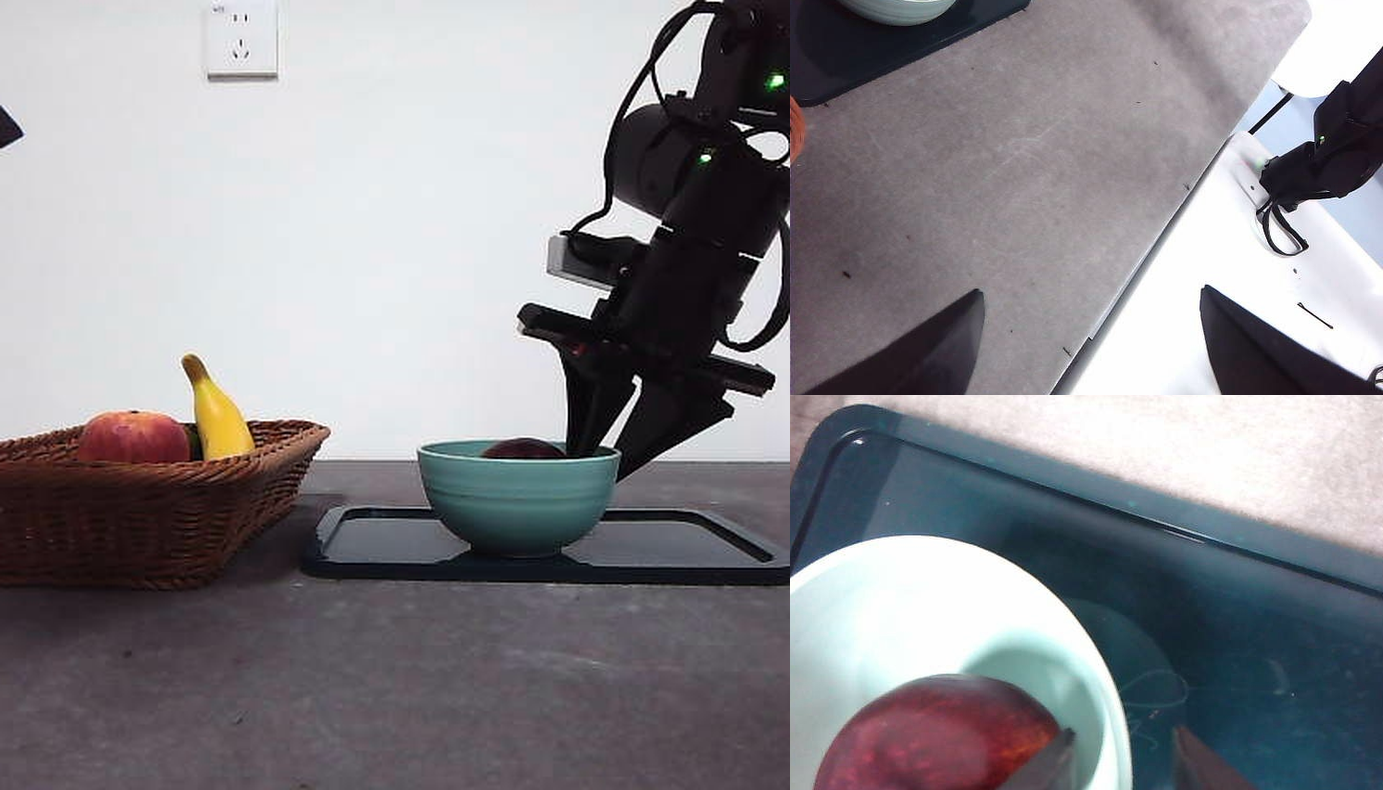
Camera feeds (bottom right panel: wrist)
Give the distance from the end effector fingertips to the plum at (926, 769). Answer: 48 mm
